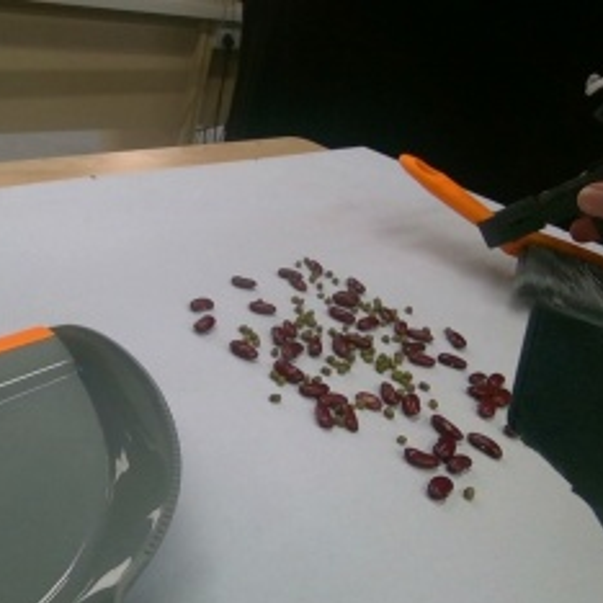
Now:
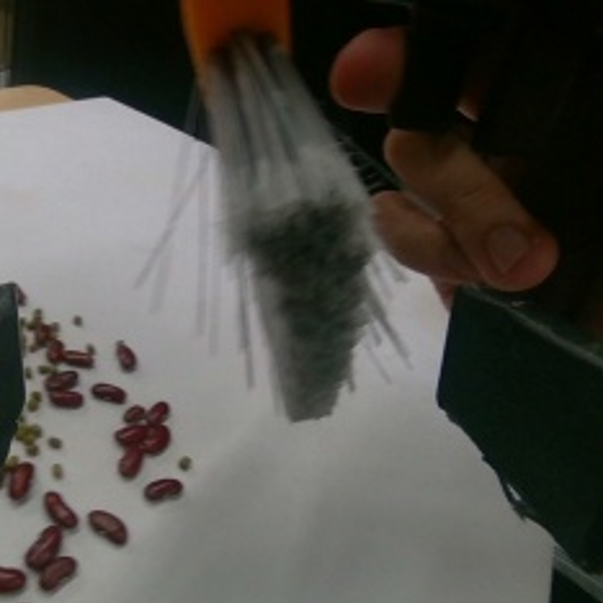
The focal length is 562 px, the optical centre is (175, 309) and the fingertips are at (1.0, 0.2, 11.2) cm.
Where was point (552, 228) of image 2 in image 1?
out of view
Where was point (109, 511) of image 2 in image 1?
[484, 434]
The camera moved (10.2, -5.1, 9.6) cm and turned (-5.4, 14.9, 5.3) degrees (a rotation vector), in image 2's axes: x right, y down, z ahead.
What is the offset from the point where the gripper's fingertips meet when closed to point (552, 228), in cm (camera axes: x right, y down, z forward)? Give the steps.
In image 1: out of view, so can't triangulate
Depth ≈ 13.6 cm
Right of the camera = (x - centre x) × depth / focal length = (552 - 175) × 13.6 / 562 = 9.1 cm
Down from the camera = (y - centre y) × depth / focal length = (228 - 309) × 13.6 / 562 = -2.0 cm
Offset = (right, down, depth) - fingertips = (9.1, -2.0, 13.6) - (1.0, 0.2, 11.2) = (8.1, -2.2, 2.4) cm
Is that point where the fingertips would close? no
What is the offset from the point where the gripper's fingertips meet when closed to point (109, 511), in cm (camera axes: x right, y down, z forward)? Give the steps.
In image 1: (484, 434)
Lens distortion: small
Corrected for the turn = (484, 434) rotated by (5.4, -14.9, -5.3) degrees = (318, 350)
Parallax in x = 318 - 109 = 209 px
Pixels from centre = 318 - 175 = 143 px
Depth = (focal length × move right - pixels from centre × move ahead) / parallax = (562 × 10.2 - 143 × 9.6) / 209 = (5732.4 - 1372.8) / 209 = 4359.6 / 209 = 20.9 cm
Right of the camera = (x - centre x) × depth / focal length = (109 - 175) × 20.9 / 562 = -2.5 cm
Down from the camera = (y - centre y) × depth / focal length = (511 - 309) × 20.9 / 562 = 7.5 cm
Offset = (right, down, depth) - fingertips = (-2.5, 7.5, 20.9) - (1.0, 0.2, 11.2) = (-3.5, 7.3, 9.7) cm
Is that point where the fingertips would close? no
